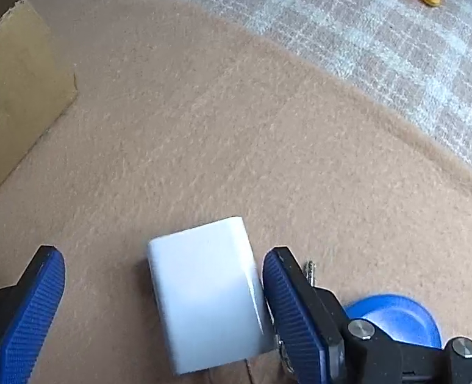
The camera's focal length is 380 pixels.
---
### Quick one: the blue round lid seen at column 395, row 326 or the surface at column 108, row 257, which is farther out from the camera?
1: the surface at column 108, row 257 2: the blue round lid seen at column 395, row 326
1

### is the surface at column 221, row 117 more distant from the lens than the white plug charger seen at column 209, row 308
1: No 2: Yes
2

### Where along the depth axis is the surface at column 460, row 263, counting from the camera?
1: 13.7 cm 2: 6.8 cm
1

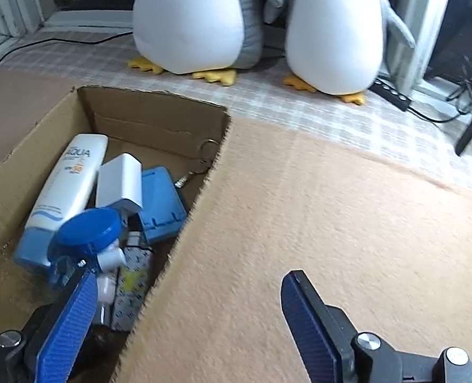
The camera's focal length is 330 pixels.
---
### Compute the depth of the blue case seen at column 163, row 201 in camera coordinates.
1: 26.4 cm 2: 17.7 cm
1

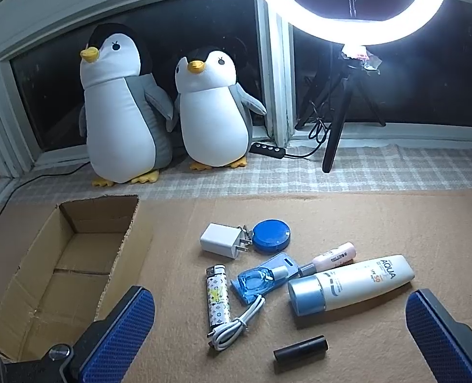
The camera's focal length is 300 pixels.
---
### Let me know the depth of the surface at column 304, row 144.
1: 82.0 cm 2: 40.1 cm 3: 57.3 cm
3

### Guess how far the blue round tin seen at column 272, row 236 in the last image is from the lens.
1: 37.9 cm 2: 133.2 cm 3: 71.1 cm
1

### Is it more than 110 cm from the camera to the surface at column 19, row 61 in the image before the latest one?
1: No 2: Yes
1

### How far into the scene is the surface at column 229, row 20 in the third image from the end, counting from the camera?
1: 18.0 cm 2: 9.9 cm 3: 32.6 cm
1

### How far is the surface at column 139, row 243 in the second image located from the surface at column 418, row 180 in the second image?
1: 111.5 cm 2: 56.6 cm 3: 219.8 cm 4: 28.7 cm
4

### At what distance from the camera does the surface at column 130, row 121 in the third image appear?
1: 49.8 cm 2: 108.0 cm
1

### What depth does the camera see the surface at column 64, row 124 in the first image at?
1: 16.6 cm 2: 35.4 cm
1

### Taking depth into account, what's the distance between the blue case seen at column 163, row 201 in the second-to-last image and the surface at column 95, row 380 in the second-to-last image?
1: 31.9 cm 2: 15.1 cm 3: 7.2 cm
2

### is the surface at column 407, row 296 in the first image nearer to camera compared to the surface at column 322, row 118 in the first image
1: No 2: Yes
2

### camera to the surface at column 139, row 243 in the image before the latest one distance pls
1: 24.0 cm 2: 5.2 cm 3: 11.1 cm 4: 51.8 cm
1

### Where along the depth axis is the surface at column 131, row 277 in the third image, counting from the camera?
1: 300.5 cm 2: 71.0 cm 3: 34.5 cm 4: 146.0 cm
3

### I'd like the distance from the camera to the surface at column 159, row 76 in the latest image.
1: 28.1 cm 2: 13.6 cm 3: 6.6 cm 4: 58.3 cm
4

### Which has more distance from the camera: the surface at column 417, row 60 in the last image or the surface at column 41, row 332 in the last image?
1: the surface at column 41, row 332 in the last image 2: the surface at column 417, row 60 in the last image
2

